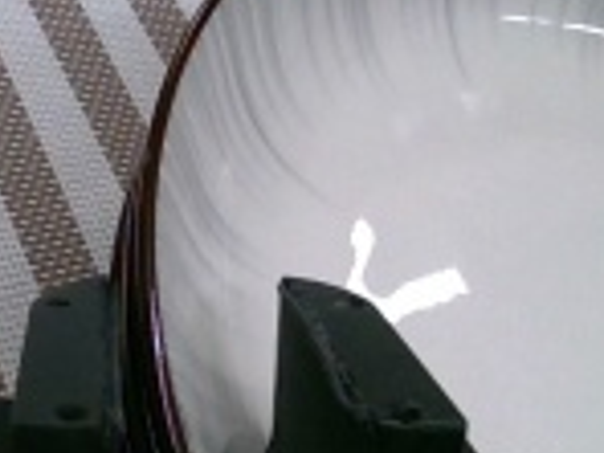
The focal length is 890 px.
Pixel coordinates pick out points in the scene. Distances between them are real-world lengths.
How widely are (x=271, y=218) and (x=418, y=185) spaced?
42 mm

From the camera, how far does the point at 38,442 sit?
6.8 cm

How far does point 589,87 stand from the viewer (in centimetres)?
19.3

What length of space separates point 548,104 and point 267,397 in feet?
0.319

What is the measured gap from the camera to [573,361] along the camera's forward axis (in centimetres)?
17.3

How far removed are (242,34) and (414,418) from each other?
0.067 m

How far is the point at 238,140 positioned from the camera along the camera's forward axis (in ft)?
0.430

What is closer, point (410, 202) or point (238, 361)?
point (238, 361)

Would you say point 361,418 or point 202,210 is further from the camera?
point 202,210

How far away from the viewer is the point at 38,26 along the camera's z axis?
179 mm

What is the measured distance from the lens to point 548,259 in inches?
7.12

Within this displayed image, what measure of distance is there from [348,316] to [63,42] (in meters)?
0.113

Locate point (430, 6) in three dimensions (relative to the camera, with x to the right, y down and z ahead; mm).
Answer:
(22, -40, 173)

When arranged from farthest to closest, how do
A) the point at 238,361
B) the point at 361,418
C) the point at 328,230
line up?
the point at 328,230, the point at 238,361, the point at 361,418

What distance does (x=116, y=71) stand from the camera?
0.180 meters

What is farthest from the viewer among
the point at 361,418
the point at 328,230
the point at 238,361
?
the point at 328,230

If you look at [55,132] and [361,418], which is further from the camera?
[55,132]

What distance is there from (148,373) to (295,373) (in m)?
0.016

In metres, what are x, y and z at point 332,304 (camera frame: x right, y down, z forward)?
(0.003, 0.008, 0.093)

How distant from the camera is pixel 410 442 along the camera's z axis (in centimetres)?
7.3

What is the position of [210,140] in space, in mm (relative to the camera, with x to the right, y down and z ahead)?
(-13, -12, 123)

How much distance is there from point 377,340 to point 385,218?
0.260 ft

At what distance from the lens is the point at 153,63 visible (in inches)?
7.33
